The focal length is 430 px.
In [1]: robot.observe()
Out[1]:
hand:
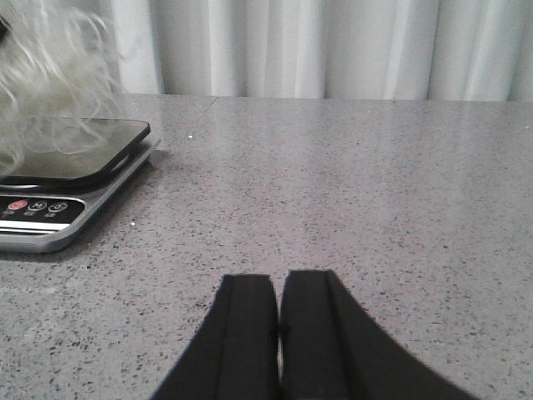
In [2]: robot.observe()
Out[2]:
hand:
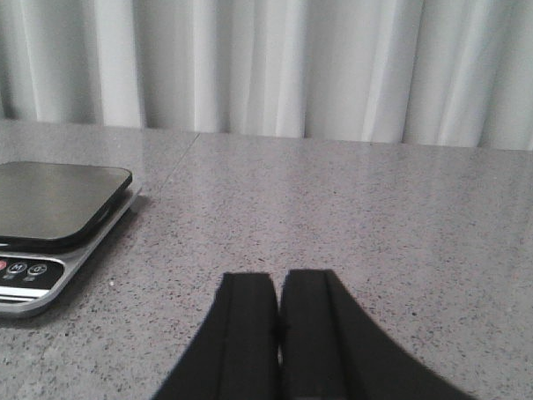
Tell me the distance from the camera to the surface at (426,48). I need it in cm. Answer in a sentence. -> From where the picture was taken, the surface at (426,48) is about 66.1 cm away.
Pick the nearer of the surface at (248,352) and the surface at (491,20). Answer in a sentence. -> In the depth comparison of the surface at (248,352) and the surface at (491,20), the closer one is the surface at (248,352).
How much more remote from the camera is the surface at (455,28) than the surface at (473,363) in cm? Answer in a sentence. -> The surface at (455,28) sits deeper in the scene than the surface at (473,363), by 35.5 cm.
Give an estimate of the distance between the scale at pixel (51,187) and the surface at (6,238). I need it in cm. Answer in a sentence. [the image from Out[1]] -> The distance separating the scale at pixel (51,187) and the surface at (6,238) is roughly 5.5 cm.
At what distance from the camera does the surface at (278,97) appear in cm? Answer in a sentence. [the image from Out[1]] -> Along the camera's viewing axis, the surface at (278,97) is 72.7 cm out.
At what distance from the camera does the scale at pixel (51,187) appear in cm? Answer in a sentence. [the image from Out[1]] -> The distance between the lens and the scale at pixel (51,187) is 33.1 cm.
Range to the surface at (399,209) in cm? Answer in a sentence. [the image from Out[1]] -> From the look of it, the surface at (399,209) is 36.2 cm from the camera.
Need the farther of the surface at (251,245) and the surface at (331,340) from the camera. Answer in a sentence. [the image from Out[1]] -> Of the surface at (251,245) and the surface at (331,340), the more distant from the viewpoint is the surface at (251,245).
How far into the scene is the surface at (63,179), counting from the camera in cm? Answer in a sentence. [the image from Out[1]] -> The camera is separated from the surface at (63,179) by 32.9 cm.
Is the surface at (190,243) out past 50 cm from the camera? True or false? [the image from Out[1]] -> False
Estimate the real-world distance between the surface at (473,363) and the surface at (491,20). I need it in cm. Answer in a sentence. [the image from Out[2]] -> The segment joining the surface at (473,363) and the surface at (491,20) has a length of 52.8 cm.
